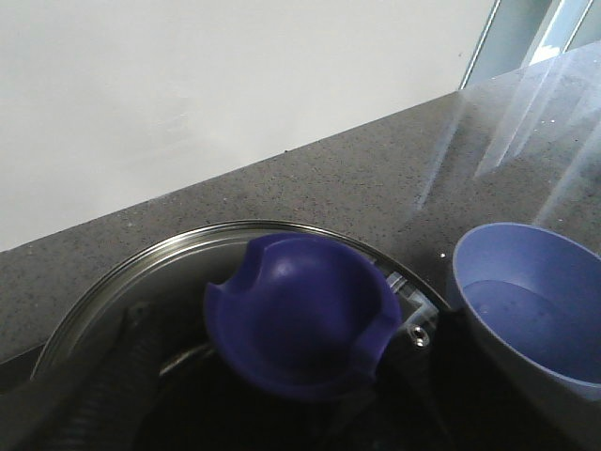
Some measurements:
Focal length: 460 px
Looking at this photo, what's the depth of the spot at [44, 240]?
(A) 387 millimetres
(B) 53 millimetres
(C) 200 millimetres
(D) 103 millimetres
A
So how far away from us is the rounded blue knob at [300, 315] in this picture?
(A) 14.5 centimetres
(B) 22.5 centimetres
A
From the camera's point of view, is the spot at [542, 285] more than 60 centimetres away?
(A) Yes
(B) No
B
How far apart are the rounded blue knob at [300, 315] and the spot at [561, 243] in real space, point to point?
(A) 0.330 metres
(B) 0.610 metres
A
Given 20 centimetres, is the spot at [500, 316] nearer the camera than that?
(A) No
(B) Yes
A
